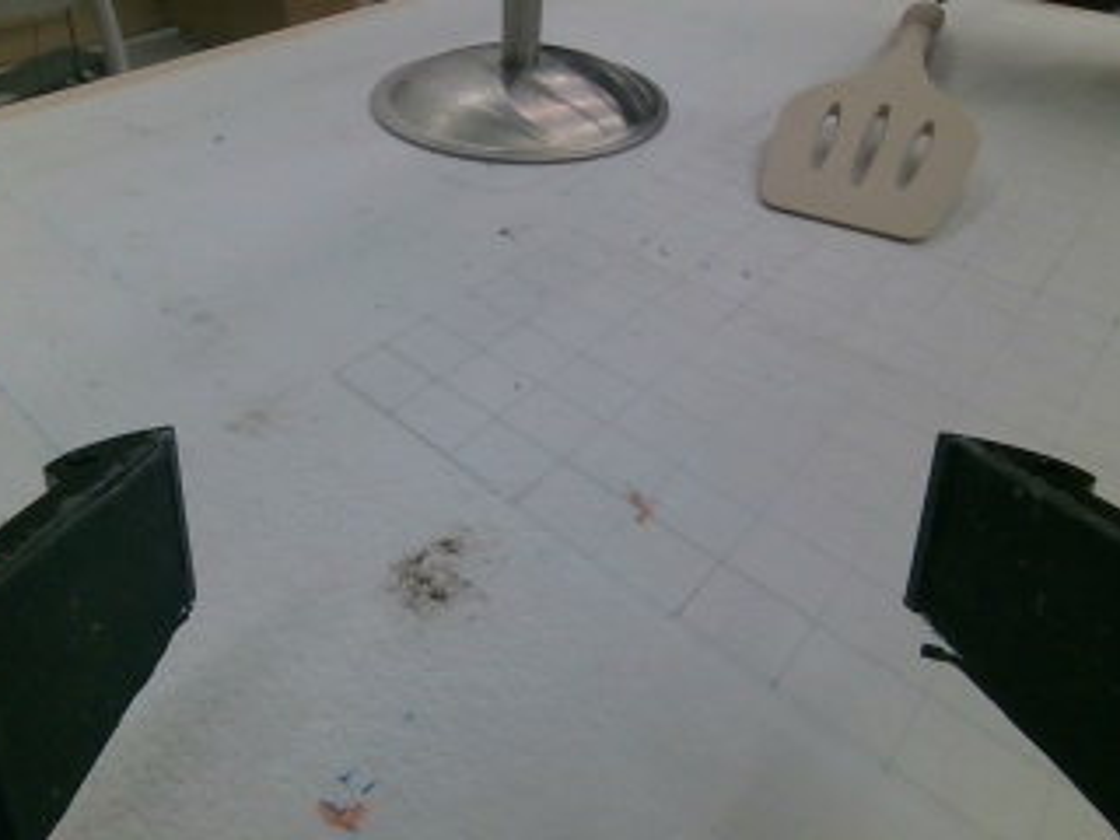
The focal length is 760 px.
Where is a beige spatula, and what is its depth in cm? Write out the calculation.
Location: (873, 148)
Edges: (806, 93), (976, 136)
Span in the image = sqrt((976 - 806)**2 + (136 - 93)**2) = 175 px
Physical span ~ 7.0 cm
Depth = focal length * physical span / span in the image = 760 * 7.0 / 175 = 30.4 cm
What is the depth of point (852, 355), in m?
0.240
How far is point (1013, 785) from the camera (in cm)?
14.4
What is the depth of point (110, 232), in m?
0.289
